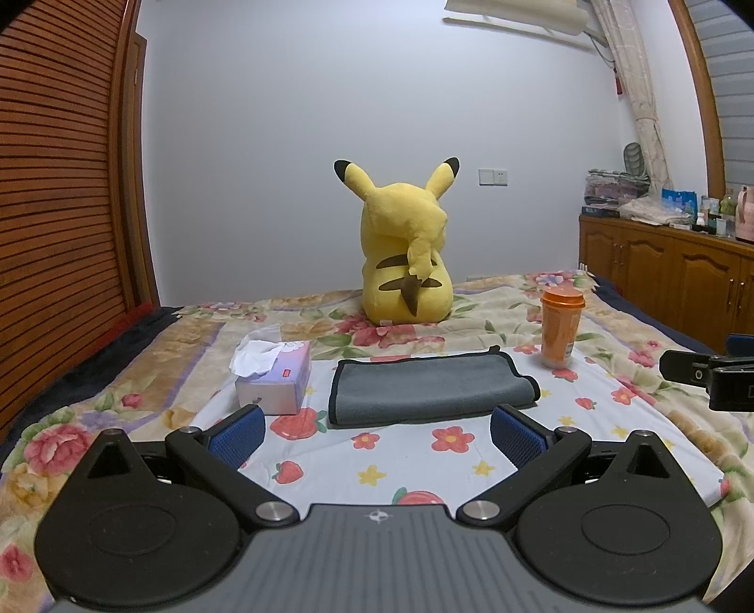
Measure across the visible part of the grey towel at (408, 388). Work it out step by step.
Real size ≈ 29.9 cm
Edge pixels: (330, 395), (532, 377)
Apparent size = sqrt((532 - 330)^2 + (395 - 377)^2) = 203 px
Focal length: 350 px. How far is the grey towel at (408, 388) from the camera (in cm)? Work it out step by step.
Depth = focal length * real size / apparent size = 350 * 29.9 / 203 = 51.6 cm
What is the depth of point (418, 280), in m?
0.808
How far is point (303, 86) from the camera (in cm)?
149.3
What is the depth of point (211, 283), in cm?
180.4
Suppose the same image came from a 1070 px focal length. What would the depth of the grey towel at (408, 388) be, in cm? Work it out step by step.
Depth = focal length * real size / apparent size = 1070 * 29.9 / 203 = 157.6 cm
